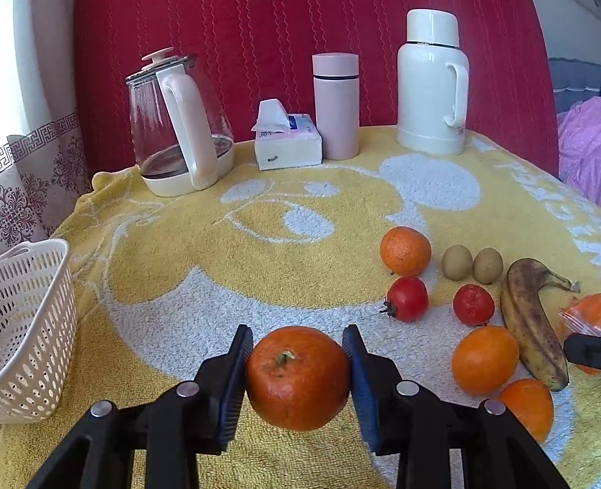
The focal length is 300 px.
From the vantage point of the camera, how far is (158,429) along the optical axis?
0.057 meters

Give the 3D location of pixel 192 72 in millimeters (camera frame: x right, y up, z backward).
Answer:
(-142, 231, -330)

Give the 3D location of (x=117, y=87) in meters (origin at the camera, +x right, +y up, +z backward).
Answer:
(-0.540, 0.476, -0.669)

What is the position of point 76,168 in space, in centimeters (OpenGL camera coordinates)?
(-63.7, 22.6, -65.0)

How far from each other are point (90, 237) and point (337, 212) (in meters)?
0.308

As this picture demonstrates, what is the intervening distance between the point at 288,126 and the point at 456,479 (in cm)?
43.8

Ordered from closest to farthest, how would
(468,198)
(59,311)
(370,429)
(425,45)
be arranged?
1. (370,429)
2. (59,311)
3. (468,198)
4. (425,45)

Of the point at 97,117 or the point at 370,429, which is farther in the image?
the point at 97,117

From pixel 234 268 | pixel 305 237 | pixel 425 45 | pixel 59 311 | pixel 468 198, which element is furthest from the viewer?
pixel 425 45

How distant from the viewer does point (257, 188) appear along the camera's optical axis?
1.191 ft

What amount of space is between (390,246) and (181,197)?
0.964ft

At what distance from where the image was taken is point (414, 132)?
17.08 inches

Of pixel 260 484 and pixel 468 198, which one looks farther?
pixel 468 198

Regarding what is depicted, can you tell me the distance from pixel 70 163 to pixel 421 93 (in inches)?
33.24

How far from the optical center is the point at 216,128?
394mm

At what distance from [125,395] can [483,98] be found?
3.663ft

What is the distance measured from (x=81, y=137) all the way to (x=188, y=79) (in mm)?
726

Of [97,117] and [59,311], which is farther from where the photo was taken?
[97,117]

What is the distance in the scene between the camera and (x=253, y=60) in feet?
2.282

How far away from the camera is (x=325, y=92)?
366mm

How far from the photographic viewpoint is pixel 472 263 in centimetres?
20.3

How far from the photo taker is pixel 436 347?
16.5cm

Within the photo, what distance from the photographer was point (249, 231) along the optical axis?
0.281 m
